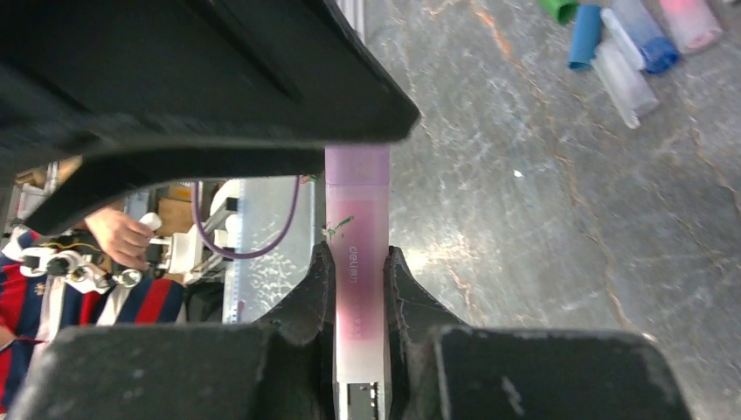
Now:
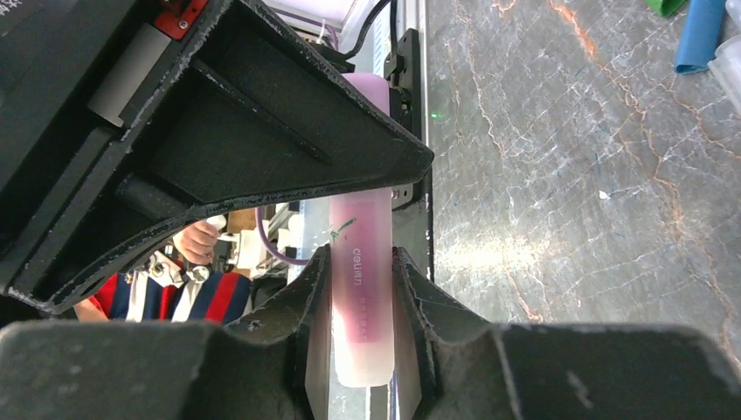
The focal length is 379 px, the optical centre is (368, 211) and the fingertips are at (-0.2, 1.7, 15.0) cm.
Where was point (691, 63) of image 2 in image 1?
[579, 61]
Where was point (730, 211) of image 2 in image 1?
[609, 179]
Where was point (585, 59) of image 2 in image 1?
[501, 58]
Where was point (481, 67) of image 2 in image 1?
[414, 65]
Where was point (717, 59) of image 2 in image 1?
[598, 59]
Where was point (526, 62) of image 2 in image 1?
[453, 60]
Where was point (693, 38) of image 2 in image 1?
[580, 41]
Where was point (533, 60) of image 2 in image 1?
[459, 59]
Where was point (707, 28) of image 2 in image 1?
[589, 33]
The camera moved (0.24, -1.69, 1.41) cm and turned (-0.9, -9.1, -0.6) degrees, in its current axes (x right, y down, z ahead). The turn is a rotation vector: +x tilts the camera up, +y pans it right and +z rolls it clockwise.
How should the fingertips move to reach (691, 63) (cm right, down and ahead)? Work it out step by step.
Match in image 1: (579, 61)
Lens distortion: small
With the camera's turn undone = (579, 61) rotated by (0.9, 9.1, 0.6) degrees = (670, 39)
Disparity in y = 39 - 63 = -24 px
Pixels from centre = 39 - 211 = -172 px
Depth = (focal length * move down - pixels from centre * move ahead) / disparity = (379 * (-1.69) - (-172) * 1.41) / (-24) = (-640.51 - (-242.52)) / (-24) = -397.99 / (-24) = 16.6 cm
Right of the camera ~ 14.3 cm
Down from the camera ~ -6.5 cm
Offset = (right, down, depth) - fingertips = (14.3, -6.5, 16.6) - (-0.2, 1.7, 15.0) = (14.5, -8.2, 1.6) cm
Between the fingers? no
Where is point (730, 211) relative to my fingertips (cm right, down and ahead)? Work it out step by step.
Match in image 1: (609, 179)
Lens distortion: small
With the camera's turn undone = (609, 179) rotated by (0.9, 9.1, 0.6) degrees = (705, 172)
Disparity in y = 172 - 211 = -39 px
Pixels from centre = 172 - 211 = -39 px
Depth = (focal length * move down - pixels from centre * move ahead) / disparity = (379 * (-1.69) - (-39) * 1.41) / (-39) = (-640.51 - (-54.99)) / (-39) = -585.52 / (-39) = 15.0 cm
Right of the camera ~ 14.5 cm
Down from the camera ~ 0.0 cm
Offset = (right, down, depth) - fingertips = (14.5, 0.0, 15.0) - (-0.2, 1.7, 15.0) = (14.7, -1.7, 0.0) cm
Between the fingers? no
